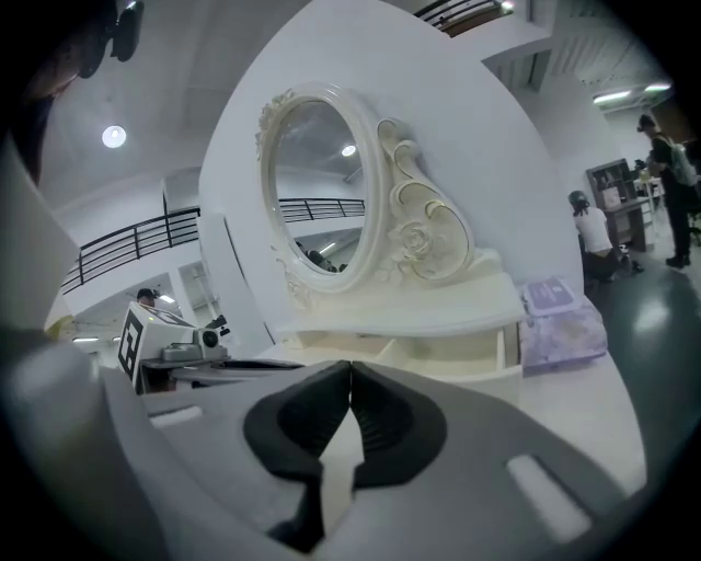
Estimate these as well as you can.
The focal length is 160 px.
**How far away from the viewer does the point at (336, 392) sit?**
9 centimetres

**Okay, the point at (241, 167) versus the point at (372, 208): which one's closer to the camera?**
the point at (372, 208)

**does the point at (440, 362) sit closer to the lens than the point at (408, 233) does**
yes

